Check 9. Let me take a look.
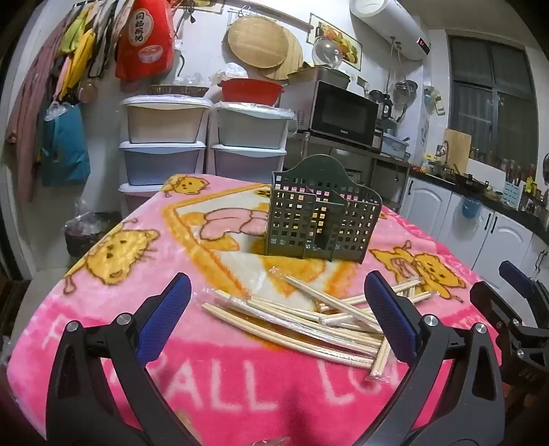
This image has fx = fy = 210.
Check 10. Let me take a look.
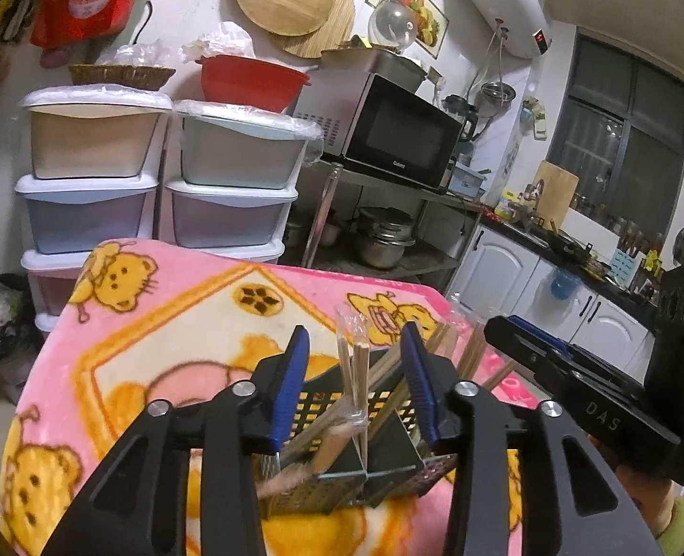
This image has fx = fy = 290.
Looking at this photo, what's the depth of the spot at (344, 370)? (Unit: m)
0.188 metres from the camera.

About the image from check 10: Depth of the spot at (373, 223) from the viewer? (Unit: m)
Estimated at 1.083 metres.

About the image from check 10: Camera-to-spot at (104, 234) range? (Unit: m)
Its depth is about 0.471 metres.

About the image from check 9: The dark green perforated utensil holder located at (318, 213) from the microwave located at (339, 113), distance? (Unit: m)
About 0.832 metres, straight-line.

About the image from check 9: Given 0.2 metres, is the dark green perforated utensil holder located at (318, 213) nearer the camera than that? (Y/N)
N

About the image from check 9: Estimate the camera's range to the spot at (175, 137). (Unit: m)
It's roughly 0.699 metres from the lens.

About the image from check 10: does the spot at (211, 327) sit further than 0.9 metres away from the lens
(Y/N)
N

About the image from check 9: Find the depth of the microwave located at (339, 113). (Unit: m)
Roughly 0.923 metres from the viewpoint.

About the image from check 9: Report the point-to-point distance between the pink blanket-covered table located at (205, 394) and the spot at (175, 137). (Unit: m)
Straight line: 0.799 metres.

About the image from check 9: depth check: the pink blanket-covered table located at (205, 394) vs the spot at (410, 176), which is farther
I think the spot at (410, 176).

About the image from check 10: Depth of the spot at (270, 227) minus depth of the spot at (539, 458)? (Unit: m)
The spot at (270, 227) is farther by 0.722 metres.

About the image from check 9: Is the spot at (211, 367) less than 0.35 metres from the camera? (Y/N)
Y

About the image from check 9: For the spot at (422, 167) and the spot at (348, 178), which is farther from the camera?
The farther one is the spot at (422, 167).

